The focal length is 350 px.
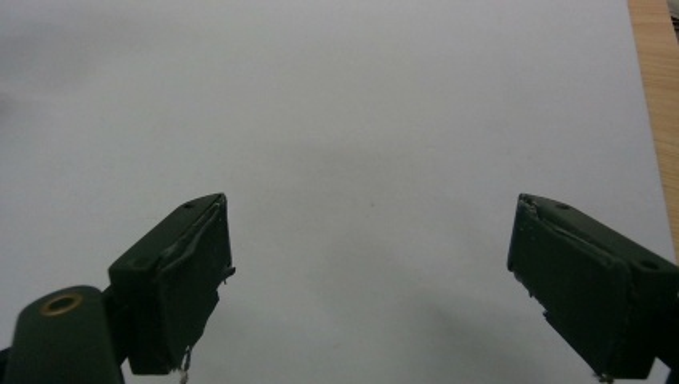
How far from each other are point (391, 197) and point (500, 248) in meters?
0.05

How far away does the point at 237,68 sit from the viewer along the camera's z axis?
21.3cm

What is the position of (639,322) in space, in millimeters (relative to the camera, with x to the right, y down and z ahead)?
(55, 23, 63)

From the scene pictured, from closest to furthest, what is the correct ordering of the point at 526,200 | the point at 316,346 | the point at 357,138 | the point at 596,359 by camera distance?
the point at 596,359 → the point at 526,200 → the point at 316,346 → the point at 357,138

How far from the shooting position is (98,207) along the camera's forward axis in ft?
0.51

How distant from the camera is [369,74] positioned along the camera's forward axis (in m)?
0.21

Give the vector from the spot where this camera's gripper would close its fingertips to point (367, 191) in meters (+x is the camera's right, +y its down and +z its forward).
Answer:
(0.004, -0.009, 0.047)

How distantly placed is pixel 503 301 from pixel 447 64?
14.6 cm

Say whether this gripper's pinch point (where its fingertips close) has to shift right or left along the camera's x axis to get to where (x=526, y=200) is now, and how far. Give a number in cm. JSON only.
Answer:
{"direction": "right", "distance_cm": 4.0}

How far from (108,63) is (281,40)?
111 mm

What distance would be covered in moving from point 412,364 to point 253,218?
85 millimetres

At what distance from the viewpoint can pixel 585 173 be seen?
0.16 meters

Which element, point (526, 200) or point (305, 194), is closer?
point (526, 200)

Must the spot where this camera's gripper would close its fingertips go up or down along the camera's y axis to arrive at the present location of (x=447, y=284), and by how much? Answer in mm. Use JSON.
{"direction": "down", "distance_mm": 27}

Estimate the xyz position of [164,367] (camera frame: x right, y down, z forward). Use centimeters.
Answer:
(-3.4, 3.5, 6.8)

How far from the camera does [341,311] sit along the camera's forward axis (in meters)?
0.13

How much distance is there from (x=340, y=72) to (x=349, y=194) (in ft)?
0.29

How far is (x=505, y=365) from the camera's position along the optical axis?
117 mm

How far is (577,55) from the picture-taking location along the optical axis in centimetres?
21.7

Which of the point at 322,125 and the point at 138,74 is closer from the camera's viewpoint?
the point at 322,125

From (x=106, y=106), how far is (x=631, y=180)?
27.4cm

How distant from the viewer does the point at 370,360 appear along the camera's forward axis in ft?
0.39

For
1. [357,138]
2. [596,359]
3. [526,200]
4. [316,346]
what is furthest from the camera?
[357,138]

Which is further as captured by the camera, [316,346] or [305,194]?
[305,194]

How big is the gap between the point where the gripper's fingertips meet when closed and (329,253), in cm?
3.5

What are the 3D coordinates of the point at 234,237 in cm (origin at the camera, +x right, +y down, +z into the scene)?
(-4.3, 1.9, 14.5)

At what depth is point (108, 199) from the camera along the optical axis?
157 mm
